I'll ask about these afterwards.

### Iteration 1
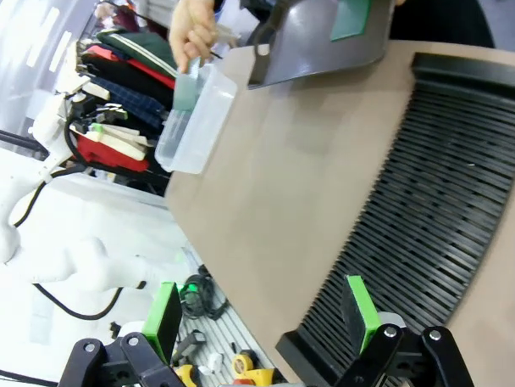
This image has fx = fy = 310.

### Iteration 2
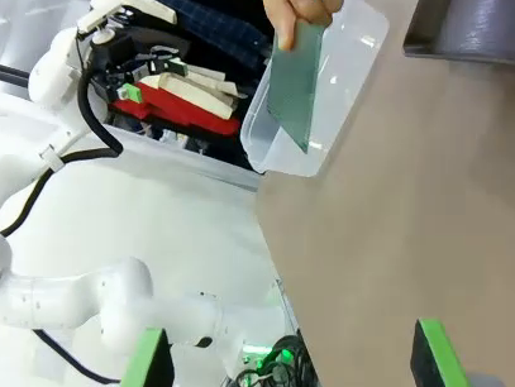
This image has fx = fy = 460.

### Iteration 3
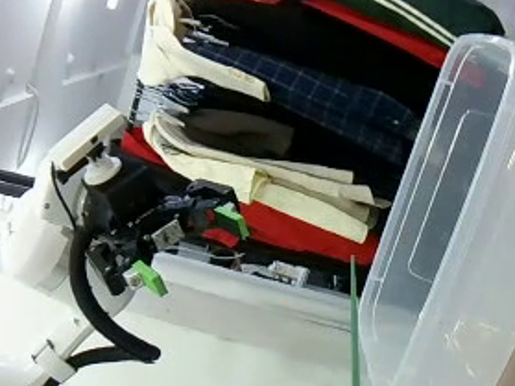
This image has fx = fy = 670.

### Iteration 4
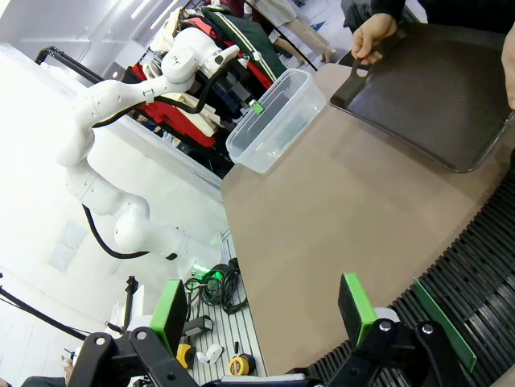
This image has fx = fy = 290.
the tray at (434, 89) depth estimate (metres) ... 0.44
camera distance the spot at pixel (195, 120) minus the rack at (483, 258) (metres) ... 1.72
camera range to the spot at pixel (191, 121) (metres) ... 2.03
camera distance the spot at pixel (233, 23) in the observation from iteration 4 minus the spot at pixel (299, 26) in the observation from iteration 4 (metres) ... -1.15
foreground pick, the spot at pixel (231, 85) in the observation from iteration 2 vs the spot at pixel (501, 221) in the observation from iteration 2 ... spot at pixel (501, 221) in the observation from iteration 2
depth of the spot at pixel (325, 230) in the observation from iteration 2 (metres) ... 0.68
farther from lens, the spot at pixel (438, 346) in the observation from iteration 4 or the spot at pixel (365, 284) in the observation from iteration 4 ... spot at pixel (365, 284) in the observation from iteration 4
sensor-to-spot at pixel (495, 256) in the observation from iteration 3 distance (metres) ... 0.50
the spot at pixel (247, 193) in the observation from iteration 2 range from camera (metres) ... 2.21
